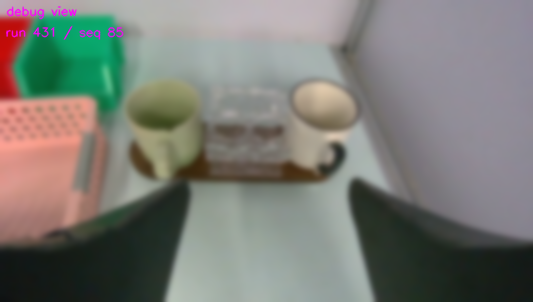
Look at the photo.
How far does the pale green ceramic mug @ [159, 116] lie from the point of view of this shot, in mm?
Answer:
Approximately 368 mm.
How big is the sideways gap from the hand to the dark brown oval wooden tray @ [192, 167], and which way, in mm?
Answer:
104 mm to the left.
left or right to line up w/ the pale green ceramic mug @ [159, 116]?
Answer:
Left.
